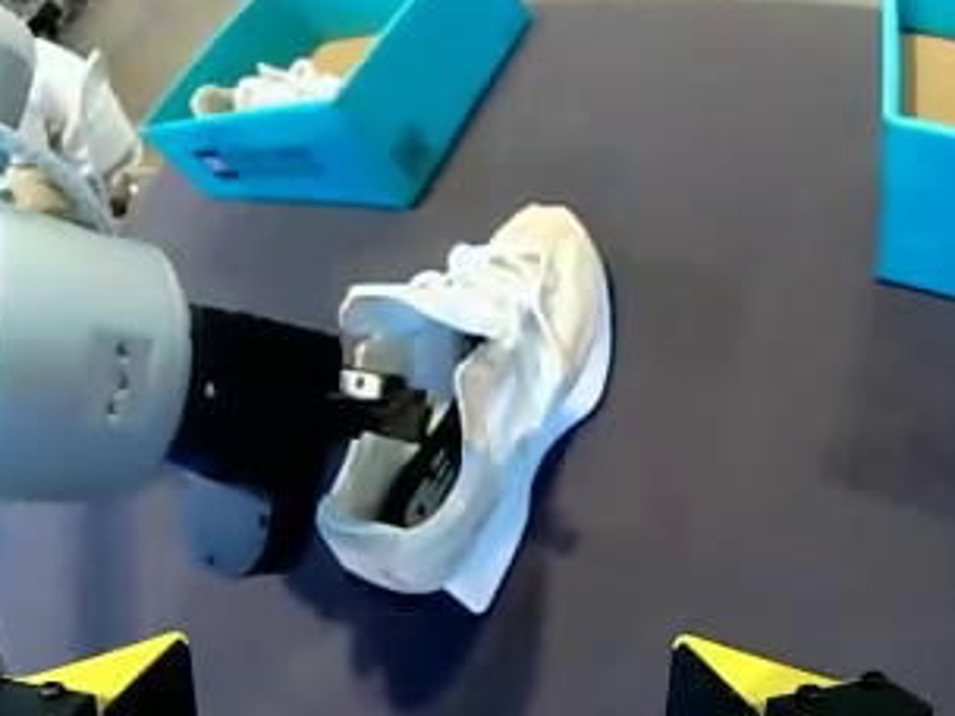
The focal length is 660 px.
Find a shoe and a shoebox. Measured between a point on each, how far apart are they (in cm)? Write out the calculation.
Shoe: at (504, 334), depth ≈ 36.6 cm
Shoebox: at (422, 14), depth ≈ 53.7 cm
Gap across the image ≈ 32.9 cm
Depth gap = 53.7 − 36.6 = 17.1 cm
Total distance = √(gap across the image² + depth gap²) = √(32.9² + 17.1²) = 37.1 cm
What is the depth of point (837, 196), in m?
0.400
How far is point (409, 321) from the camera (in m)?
0.374
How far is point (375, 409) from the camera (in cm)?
28.8
